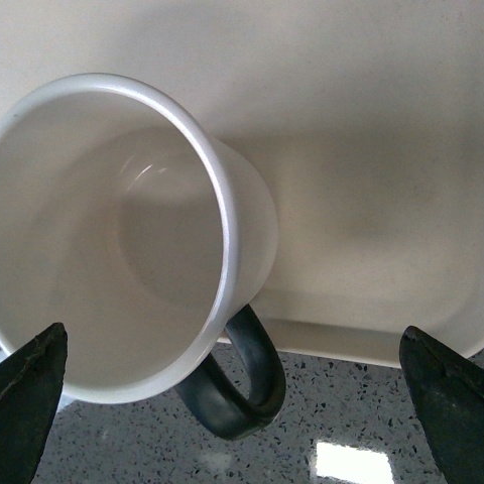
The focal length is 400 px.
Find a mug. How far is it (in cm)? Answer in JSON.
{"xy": [116, 224], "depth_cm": 19.7}
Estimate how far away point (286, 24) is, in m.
0.17
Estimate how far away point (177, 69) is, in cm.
18.6
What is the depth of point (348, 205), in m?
0.17
